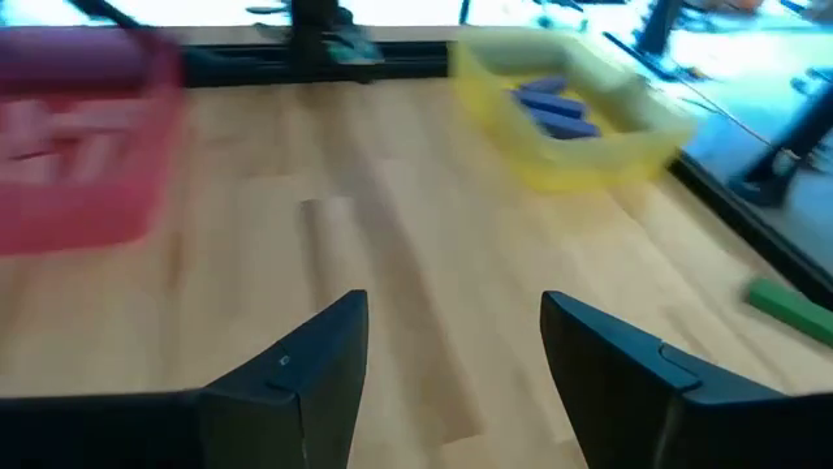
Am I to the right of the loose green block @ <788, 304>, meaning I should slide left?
No

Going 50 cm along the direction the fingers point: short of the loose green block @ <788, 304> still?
No

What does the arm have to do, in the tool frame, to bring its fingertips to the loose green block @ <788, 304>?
28.4 cm to the right; 11.6 cm down; 20.4 cm forward

